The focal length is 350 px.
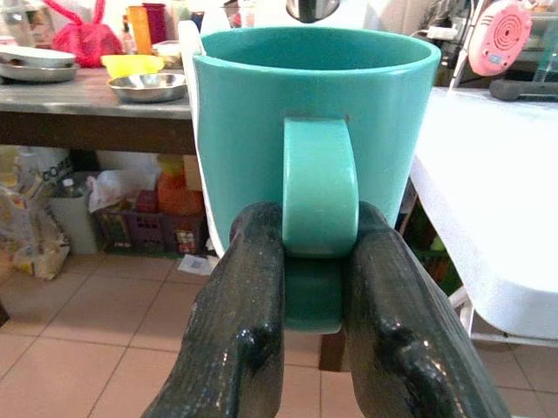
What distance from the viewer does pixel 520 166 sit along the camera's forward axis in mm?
405

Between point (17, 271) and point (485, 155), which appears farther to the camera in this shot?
point (17, 271)

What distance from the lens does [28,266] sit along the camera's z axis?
3.976ft

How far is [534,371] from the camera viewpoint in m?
0.968

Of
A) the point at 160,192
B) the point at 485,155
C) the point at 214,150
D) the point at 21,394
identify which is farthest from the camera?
the point at 160,192

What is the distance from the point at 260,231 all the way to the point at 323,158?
0.021 metres

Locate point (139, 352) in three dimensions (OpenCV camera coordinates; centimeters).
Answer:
(-39.1, 42.0, 98.7)

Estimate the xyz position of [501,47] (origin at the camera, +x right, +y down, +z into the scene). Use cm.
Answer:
(47.4, -33.0, 74.5)

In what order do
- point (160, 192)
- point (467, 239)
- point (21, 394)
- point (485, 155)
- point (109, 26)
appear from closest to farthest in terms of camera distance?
point (467, 239) < point (485, 155) < point (21, 394) < point (109, 26) < point (160, 192)

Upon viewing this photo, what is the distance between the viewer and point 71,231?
50.61 inches

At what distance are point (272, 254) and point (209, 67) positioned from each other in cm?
5.5

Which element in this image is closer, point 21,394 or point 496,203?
point 496,203

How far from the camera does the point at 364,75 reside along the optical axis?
3.21 inches

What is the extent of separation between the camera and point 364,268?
0.066 meters

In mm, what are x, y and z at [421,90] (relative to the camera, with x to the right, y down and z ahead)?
(40, -31, 97)

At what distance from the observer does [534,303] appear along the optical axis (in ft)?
0.722

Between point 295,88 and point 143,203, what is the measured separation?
128.8 cm

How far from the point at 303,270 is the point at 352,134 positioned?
0.037 m

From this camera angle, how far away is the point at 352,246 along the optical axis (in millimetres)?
73

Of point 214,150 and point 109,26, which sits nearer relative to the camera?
point 214,150

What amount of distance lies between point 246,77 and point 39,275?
1429 mm

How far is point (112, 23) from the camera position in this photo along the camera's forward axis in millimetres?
1039

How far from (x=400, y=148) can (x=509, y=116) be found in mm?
642
